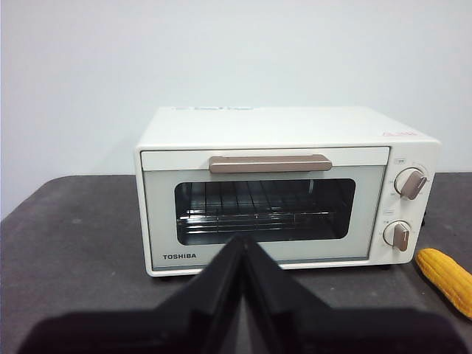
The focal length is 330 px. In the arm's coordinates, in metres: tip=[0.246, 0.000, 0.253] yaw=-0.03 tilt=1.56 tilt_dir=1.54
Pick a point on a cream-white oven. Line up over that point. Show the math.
Cream-white oven: pixel (351, 178)
Spot straight below the gripper: below the picture
Offset right in the picture ≈ 0.134 m
Offset up in the picture ≈ 0.276 m
Picture right, in the arm's axes = (cos(yaw), sin(yaw)) = (cos(-0.03), sin(-0.03)) = (1.000, -0.030)
Picture up, in the arm's axes = (-sin(yaw), cos(yaw)) = (0.030, 1.000)
Move = offset right * picture right + offset up * picture up = 0.134 * (1.000, -0.030) + 0.276 * (0.030, 1.000) = (0.142, 0.272) m
Goal = tip + move = (0.246, 0.000) + (0.142, 0.272) = (0.388, 0.272) m
Length of the move = sqrt(0.142^2 + 0.272^2) = 0.307 m
Lined up before moving (within 0.02 m)? 0.307 >= 0.02, so no
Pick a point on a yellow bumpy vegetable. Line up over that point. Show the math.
Yellow bumpy vegetable: pixel (439, 268)
Spot straight below the gripper: below the picture
Offset right in the picture ≈ 0.271 m
Offset up in the picture ≈ 0.274 m
Picture right, in the arm's axes = (cos(yaw), sin(yaw)) = (cos(-0.03), sin(-0.03)) = (1.000, -0.030)
Picture up, in the arm's axes = (-sin(yaw), cos(yaw)) = (0.030, 1.000)
Move = offset right * picture right + offset up * picture up = 0.271 * (1.000, -0.030) + 0.274 * (0.030, 1.000) = (0.279, 0.266) m
Goal = tip + move = (0.246, 0.000) + (0.279, 0.266) = (0.525, 0.266) m
Length of the move = sqrt(0.279^2 + 0.266^2) = 0.385 m
Lined up before moving (within 0.02 m)? 0.385 >= 0.02, so no
